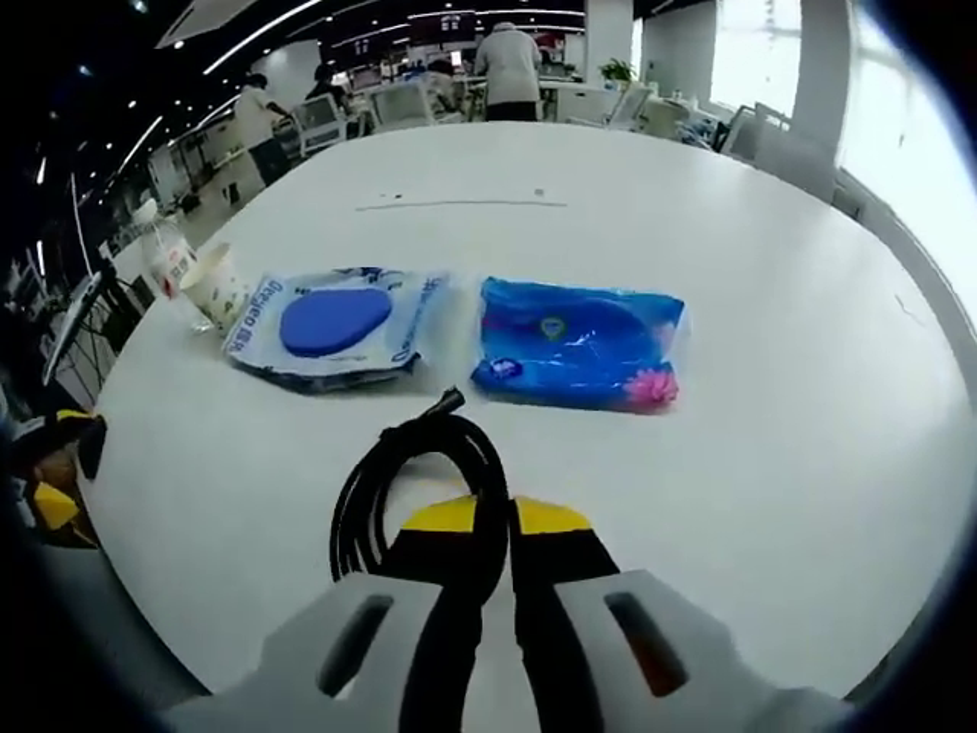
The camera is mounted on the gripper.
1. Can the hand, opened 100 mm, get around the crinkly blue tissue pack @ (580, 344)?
Yes.
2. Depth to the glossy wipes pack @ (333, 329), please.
~227 mm.
